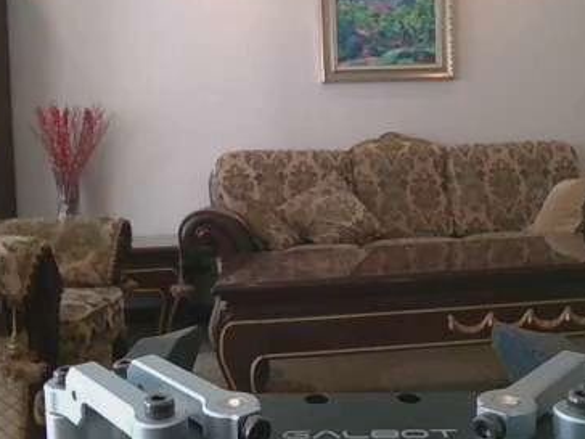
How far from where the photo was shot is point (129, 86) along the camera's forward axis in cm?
361.4

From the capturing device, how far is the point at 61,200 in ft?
11.30

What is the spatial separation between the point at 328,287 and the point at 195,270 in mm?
1436

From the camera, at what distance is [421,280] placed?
5.344 ft

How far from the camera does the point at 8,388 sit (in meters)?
1.42

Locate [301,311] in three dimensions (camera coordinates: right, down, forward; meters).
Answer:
(0.024, 0.236, 1.648)

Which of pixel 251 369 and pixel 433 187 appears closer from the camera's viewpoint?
pixel 251 369

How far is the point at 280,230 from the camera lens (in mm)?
2938

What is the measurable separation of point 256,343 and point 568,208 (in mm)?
2050

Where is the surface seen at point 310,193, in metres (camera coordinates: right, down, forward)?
(0.097, -0.135, 3.279)

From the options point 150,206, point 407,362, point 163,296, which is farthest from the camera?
point 150,206

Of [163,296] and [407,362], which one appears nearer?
[407,362]

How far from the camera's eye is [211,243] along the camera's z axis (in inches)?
109.20

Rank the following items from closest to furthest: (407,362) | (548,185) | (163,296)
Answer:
(407,362) → (163,296) → (548,185)

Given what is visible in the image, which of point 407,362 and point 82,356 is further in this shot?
point 407,362

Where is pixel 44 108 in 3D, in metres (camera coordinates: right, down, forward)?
(-1.314, -0.589, 3.369)

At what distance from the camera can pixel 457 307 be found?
5.476 ft

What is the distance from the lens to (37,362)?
1322 millimetres

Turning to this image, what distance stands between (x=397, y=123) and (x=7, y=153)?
86.43 inches

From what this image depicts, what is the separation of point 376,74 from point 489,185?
36.26 inches

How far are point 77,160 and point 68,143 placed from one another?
106 mm

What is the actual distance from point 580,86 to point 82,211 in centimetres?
299.5

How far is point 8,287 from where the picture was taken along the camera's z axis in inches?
50.42
